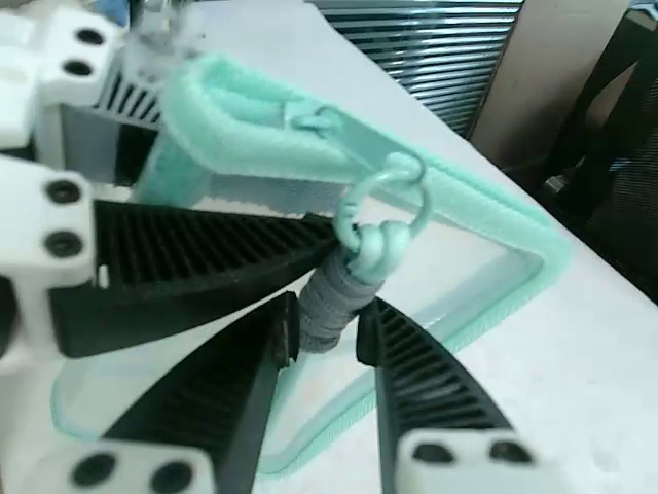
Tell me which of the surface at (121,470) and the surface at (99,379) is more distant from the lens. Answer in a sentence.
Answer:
The more distant is the surface at (99,379).
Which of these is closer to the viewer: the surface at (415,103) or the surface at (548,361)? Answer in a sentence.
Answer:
The surface at (548,361) sits closer.
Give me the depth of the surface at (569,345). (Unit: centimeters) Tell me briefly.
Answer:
38.6 centimeters or so.
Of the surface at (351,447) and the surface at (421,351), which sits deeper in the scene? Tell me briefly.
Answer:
Probably the surface at (351,447).
